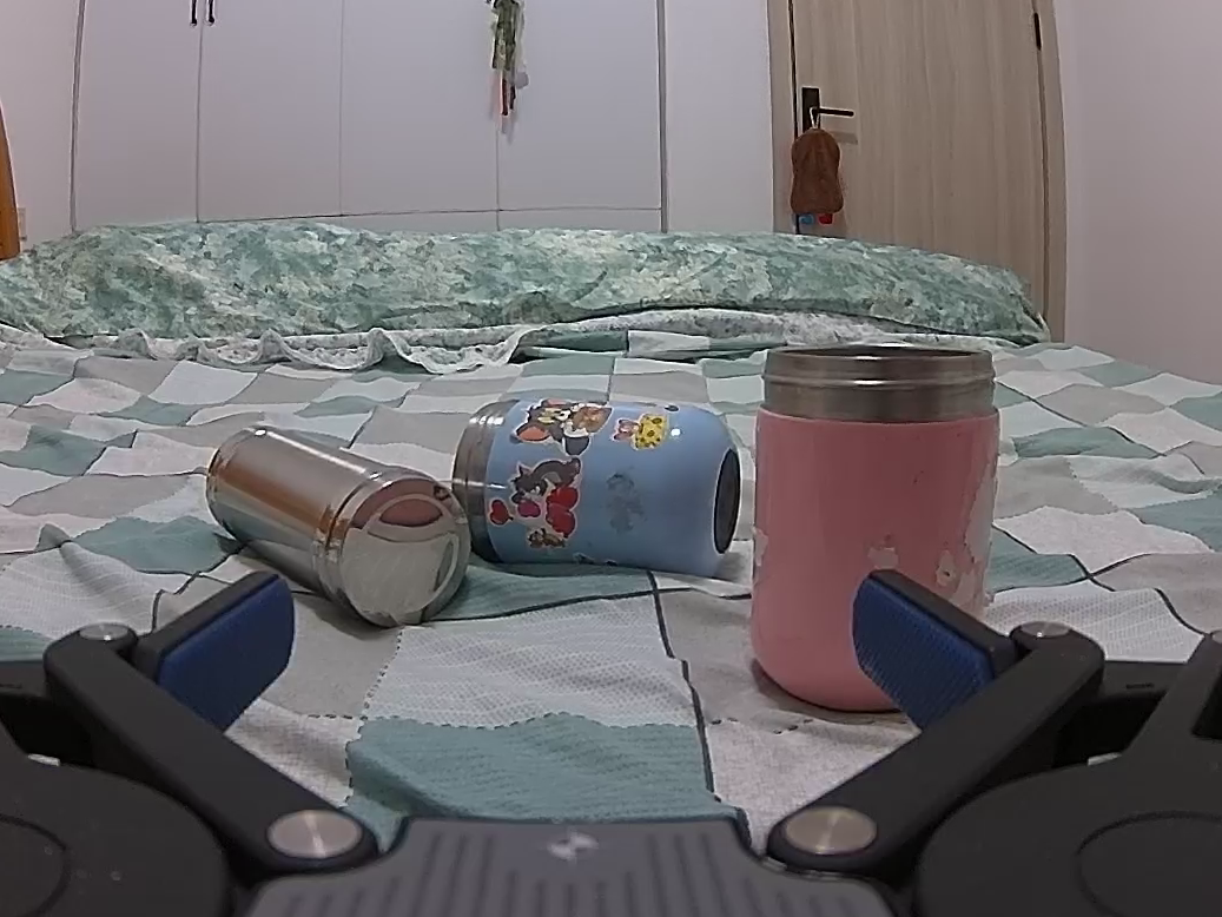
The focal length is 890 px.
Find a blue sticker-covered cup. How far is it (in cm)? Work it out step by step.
Location: (599, 489)
Opposite edges: (589, 565), (602, 400)
Span in pixels = sqrt((602 - 589)**2 + (565 - 400)**2) = 166 px
True span ~ 7.3 cm
Depth = focal length * true span / span in pixels = 890 * 7.3 / 166 = 39.1 cm
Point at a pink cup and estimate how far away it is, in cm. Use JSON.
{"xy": [870, 530], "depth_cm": 25.2}
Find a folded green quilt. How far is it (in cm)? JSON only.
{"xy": [463, 277], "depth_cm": 121.6}
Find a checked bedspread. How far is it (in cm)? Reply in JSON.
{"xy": [534, 672], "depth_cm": 28.2}
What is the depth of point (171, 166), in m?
2.29
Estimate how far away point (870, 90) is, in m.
2.31
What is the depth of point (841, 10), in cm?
228.5
